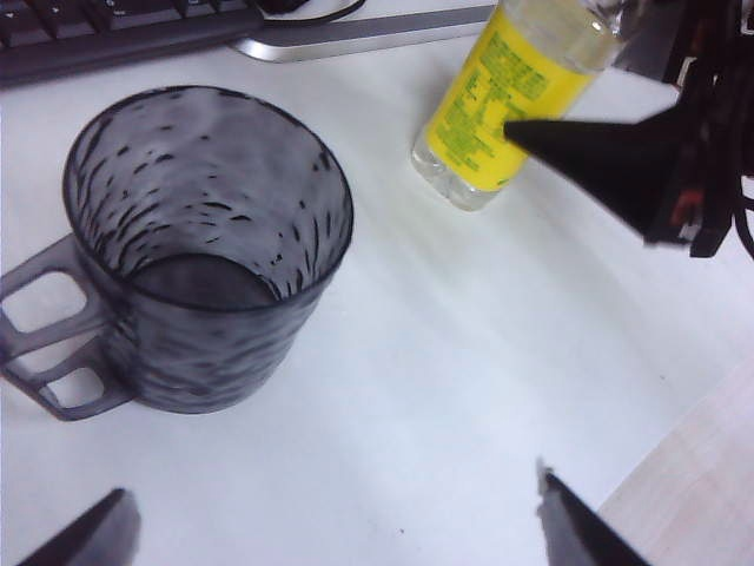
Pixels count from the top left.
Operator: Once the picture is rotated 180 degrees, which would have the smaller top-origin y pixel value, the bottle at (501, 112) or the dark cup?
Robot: The dark cup
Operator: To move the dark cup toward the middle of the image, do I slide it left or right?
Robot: Right
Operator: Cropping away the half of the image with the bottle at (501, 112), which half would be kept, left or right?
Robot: Left
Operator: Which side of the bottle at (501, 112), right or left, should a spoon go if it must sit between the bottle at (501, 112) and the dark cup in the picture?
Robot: Left
